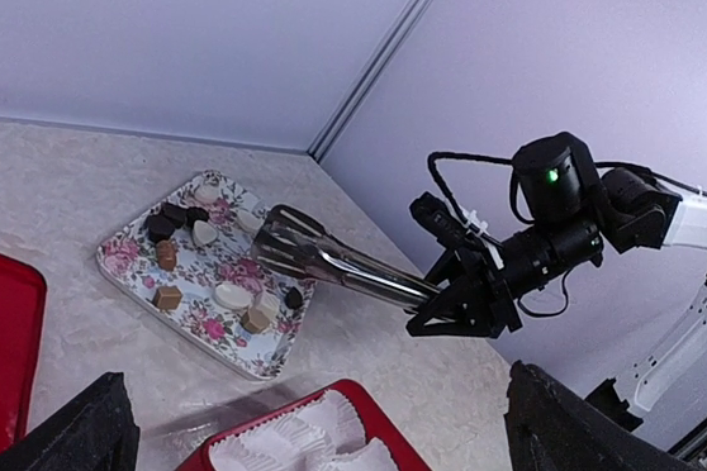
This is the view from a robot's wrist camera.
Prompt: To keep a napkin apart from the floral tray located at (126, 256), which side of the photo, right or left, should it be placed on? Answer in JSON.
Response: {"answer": "right"}

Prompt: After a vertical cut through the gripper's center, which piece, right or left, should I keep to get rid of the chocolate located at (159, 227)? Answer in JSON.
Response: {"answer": "right"}

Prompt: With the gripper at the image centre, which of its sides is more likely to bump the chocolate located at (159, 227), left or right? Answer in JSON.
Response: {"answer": "left"}

